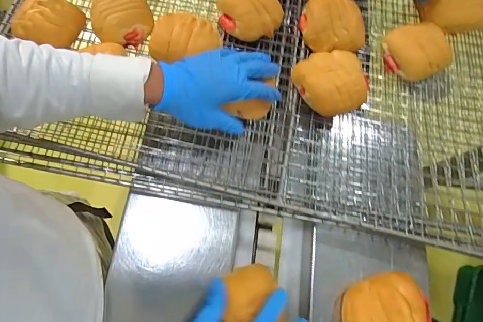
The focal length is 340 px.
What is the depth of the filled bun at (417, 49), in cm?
51.8
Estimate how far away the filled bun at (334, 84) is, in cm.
49.3
